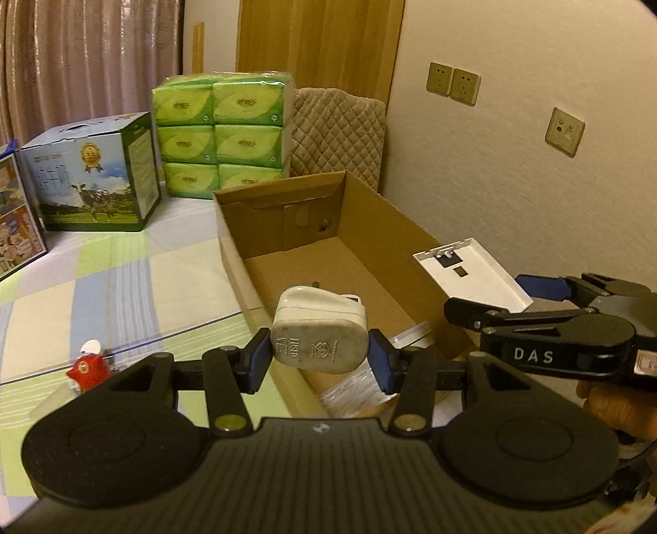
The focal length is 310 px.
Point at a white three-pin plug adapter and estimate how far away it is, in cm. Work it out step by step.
Location: (318, 327)
Opposite edges: (273, 320), (368, 342)
Apparent span = sqrt((368 - 273)^2 + (342 - 320)^2) = 98 px
Actual span: about 4.4 cm
Distance from the camera = focal length * actual span / apparent span = 310 * 4.4 / 98 = 13.9 cm
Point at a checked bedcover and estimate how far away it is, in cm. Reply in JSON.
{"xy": [103, 279], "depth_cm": 40.6}
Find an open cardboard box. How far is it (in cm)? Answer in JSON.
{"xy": [287, 222], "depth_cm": 47.1}
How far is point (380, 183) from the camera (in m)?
1.047
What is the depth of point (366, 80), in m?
0.790
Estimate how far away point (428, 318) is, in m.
0.385
